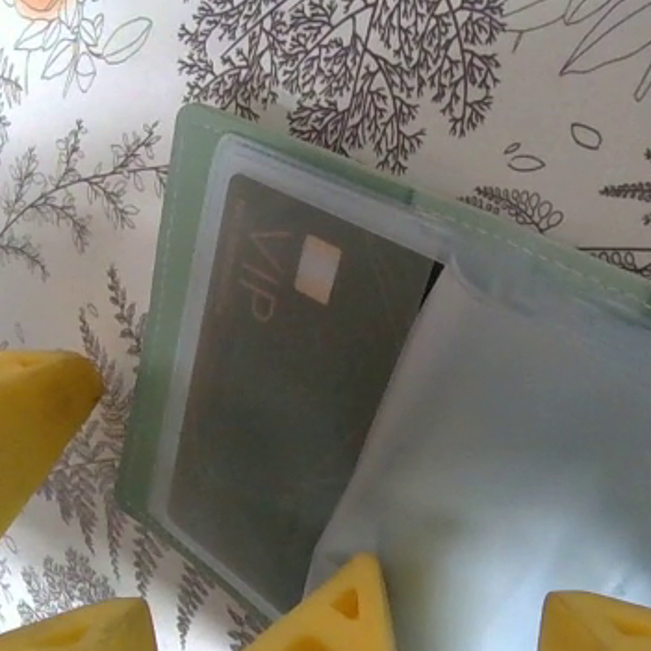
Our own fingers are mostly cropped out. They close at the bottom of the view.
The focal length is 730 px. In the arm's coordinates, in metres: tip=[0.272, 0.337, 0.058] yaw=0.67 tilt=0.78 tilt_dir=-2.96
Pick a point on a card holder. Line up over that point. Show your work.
Card holder: at (164, 318)
Going straight down, the gripper lands at: (484, 549)
Error right in the picture ≈ -0.082 m
Error up in the picture ≈ 0.036 m
Picture right, in the arm's axes = (cos(yaw), sin(yaw)) = (cos(0.67), sin(0.67)) = (0.784, 0.621)
Picture up, in the arm's axes = (-sin(yaw), cos(yaw)) = (-0.621, 0.784)
Move = error right × picture right + error up × picture up = -0.082 × (0.784, 0.621) + 0.036 × (-0.621, 0.784) = (-0.087, -0.023) m
Goal = tip + move = (0.272, 0.337) + (-0.087, -0.023) = (0.185, 0.314) m
Length of the move = √((-0.087)² + (-0.023)²) = 0.090 m
Lined up before moving (within 0.02 m)? 0.090 ≥ 0.02, so no
